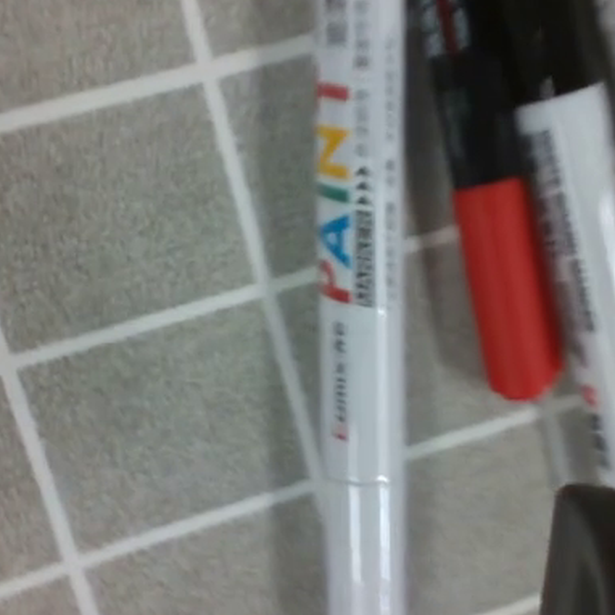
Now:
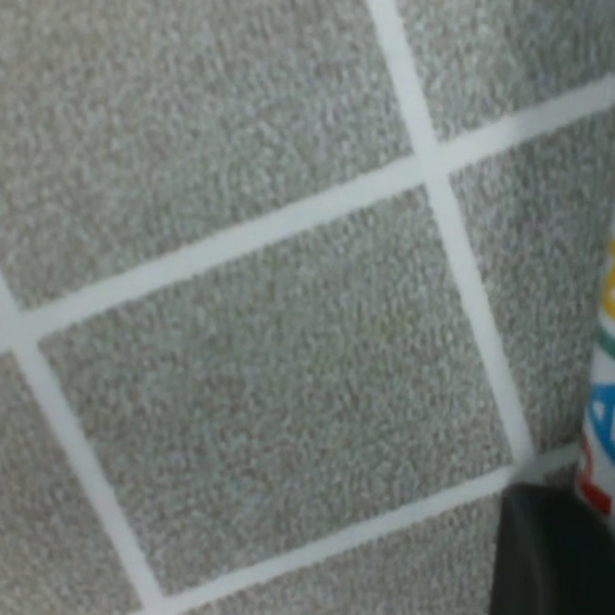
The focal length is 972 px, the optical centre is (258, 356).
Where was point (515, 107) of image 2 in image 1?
[259, 42]
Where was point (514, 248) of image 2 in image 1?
[257, 134]
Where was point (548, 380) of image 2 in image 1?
[279, 226]
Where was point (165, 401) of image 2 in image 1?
[23, 207]
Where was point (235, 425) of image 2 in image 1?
[70, 231]
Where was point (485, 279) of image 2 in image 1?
[239, 152]
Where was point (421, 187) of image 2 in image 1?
[200, 85]
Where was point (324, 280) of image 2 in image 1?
[135, 137]
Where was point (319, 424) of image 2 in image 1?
[127, 237]
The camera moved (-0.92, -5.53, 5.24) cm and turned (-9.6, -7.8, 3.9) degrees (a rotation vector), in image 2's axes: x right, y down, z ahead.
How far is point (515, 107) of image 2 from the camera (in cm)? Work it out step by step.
In image 1: (259, 42)
Lens distortion: small
Corrected for the turn = (259, 42) rotated by (9.6, 7.8, -3.9) degrees = (368, -158)
Parallax in y = -158 - 107 = -265 px
Pixels from centre = -158 - 356 = -514 px
Depth = (focal length × move down - pixels from centre × move ahead) / parallax = (972 × (-5.53) - (-514) × 5.24) / (-265) = (-5375.16 - (-2693.36)) / (-265) = -2681.8 / (-265) = 10.1 cm
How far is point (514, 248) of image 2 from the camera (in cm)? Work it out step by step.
In image 1: (257, 134)
Lens distortion: small
Corrected for the turn = (257, 134) rotated by (9.6, 7.8, -3.9) degrees = (372, -53)
Parallax in y = -53 - 248 = -301 px
Pixels from centre = -53 - 356 = -409 px
Depth = (focal length × move down - pixels from centre × move ahead) / parallax = (972 × (-5.53) - (-409) × 5.24) / (-301) = (-5375.16 - (-2143.16)) / (-301) = -3232 / (-301) = 10.7 cm
